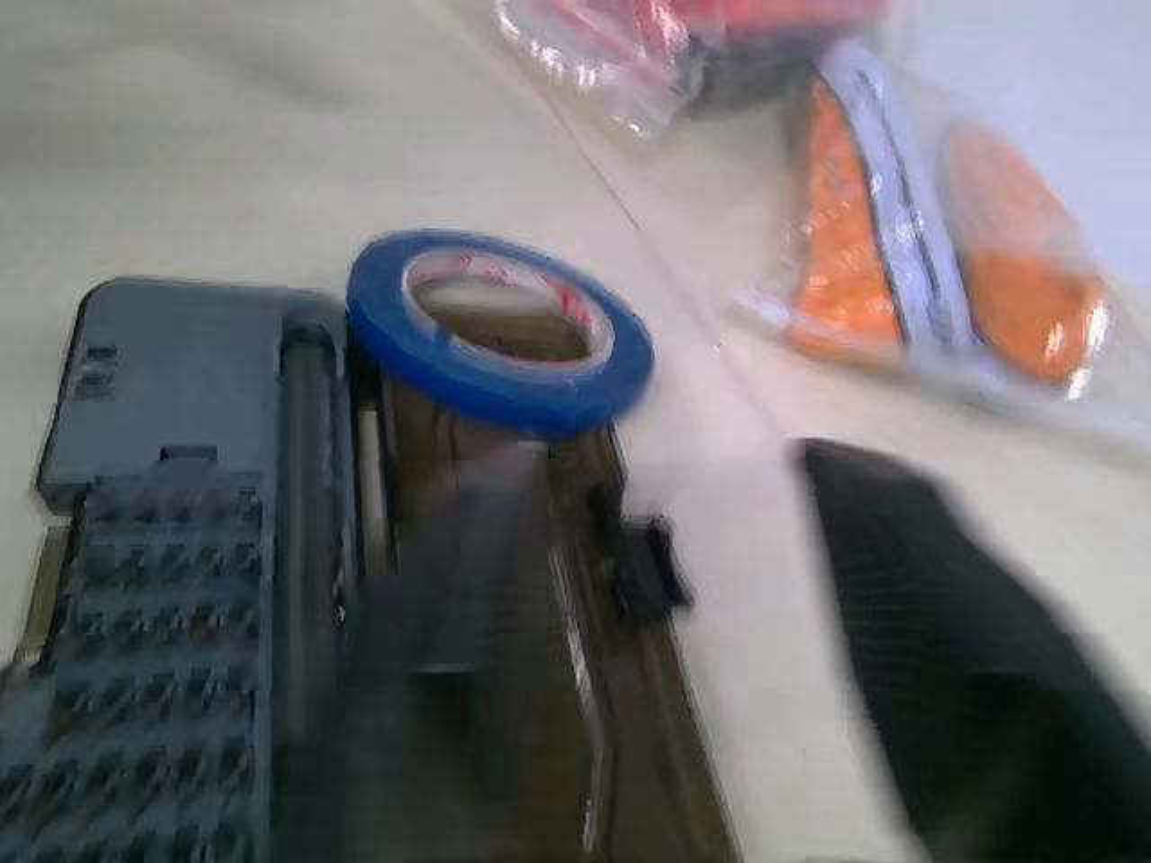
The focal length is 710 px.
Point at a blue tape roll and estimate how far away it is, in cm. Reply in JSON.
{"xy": [558, 400], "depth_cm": 23.4}
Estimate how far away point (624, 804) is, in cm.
18.7
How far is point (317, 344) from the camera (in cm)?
22.8
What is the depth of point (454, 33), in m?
0.45
